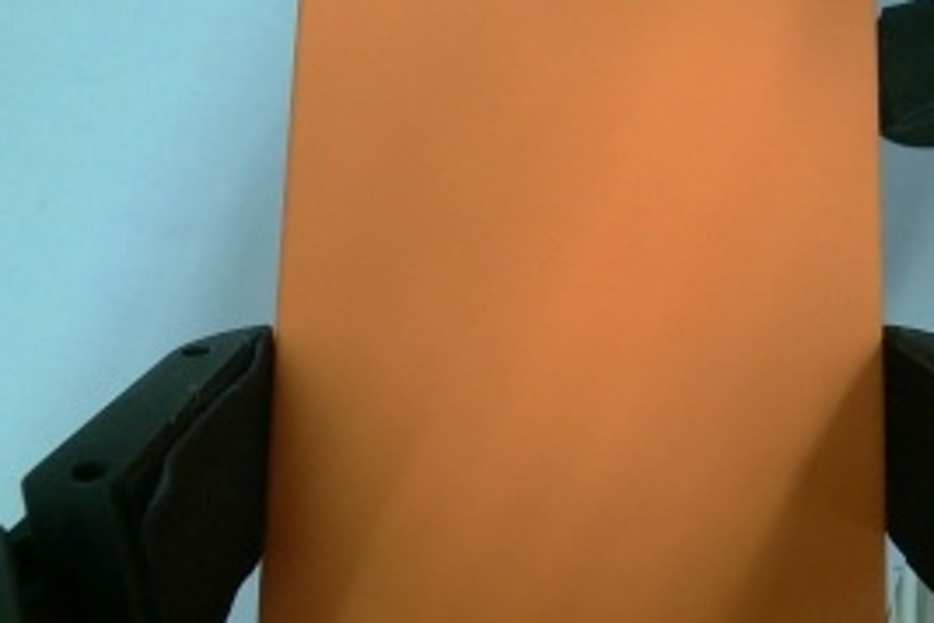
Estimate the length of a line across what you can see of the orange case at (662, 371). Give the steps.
Real size: about 6.7 cm
Opposite edges: (281, 371), (876, 371)
Apparent size = 876 - 281 = 595 px
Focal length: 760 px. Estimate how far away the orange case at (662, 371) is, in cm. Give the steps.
Distance from the camera = focal length * real size / apparent size = 760 * 6.7 / 595 = 8.6 cm
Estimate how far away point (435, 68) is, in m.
0.09
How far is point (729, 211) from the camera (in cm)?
8.8
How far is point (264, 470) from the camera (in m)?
0.08
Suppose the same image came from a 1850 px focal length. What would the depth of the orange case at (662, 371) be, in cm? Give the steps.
Distance from the camera = focal length * real size / apparent size = 1850 * 6.7 / 595 = 20.8 cm
